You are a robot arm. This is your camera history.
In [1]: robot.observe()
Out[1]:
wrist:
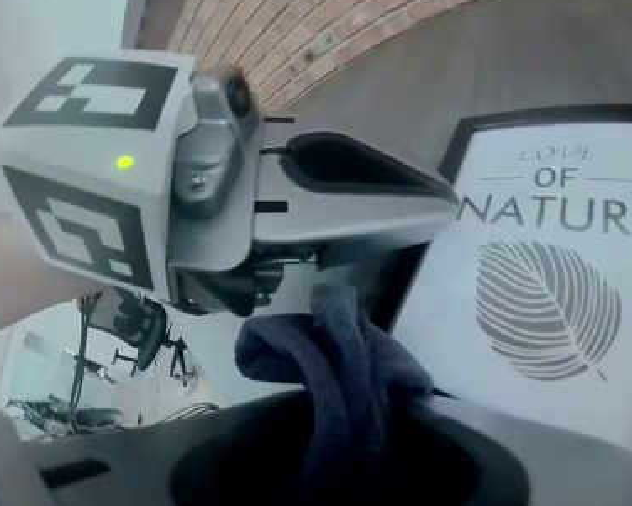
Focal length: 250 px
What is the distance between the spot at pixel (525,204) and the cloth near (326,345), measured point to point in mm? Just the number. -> 128
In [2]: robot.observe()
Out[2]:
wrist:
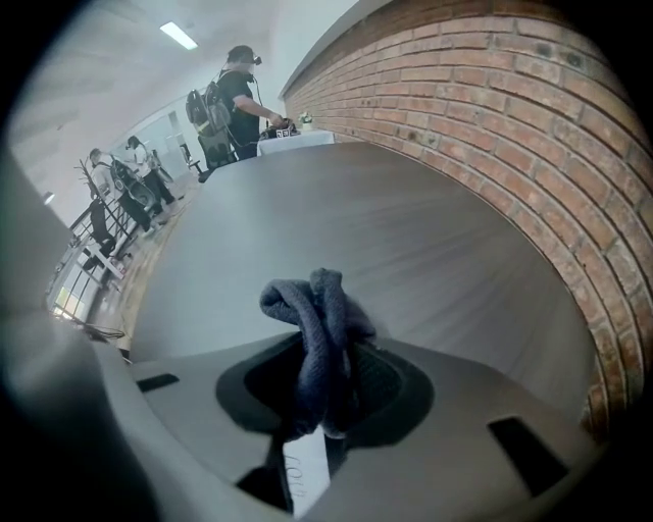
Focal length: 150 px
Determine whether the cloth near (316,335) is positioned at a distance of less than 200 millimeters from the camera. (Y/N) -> Y
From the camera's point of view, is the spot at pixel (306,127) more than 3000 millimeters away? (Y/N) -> N
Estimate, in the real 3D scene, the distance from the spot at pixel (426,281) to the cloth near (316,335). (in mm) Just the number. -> 154
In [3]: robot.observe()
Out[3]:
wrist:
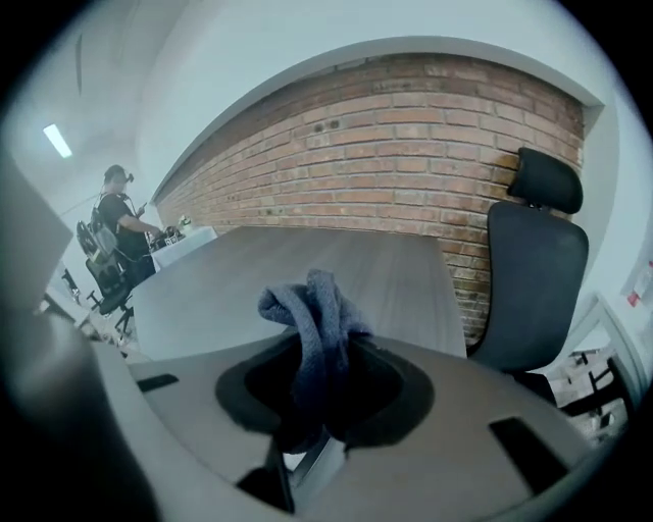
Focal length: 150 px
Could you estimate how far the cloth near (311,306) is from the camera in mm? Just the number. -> 95
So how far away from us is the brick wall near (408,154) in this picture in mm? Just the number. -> 456
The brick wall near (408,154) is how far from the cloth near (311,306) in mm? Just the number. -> 623
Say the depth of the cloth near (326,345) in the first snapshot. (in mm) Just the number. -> 86
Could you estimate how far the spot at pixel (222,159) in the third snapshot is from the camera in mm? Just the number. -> 853
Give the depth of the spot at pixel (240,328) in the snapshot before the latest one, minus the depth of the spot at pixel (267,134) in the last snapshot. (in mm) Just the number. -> -497
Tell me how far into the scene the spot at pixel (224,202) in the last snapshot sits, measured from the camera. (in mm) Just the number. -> 1048
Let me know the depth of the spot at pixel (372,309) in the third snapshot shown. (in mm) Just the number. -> 323
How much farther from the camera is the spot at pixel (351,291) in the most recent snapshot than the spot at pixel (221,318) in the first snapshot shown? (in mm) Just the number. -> 68
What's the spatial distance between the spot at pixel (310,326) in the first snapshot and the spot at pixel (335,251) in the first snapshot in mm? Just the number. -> 36
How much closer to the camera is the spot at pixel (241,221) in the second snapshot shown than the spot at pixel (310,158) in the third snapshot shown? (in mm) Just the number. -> 356
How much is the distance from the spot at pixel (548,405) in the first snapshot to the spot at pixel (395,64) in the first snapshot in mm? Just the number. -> 518
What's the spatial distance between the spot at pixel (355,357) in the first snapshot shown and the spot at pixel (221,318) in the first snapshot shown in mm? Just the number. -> 272
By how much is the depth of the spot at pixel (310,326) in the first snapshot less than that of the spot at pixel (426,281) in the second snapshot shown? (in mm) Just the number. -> 75
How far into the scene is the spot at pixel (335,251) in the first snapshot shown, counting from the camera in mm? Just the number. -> 112
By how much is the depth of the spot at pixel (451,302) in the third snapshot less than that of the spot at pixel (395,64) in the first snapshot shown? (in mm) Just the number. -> 93
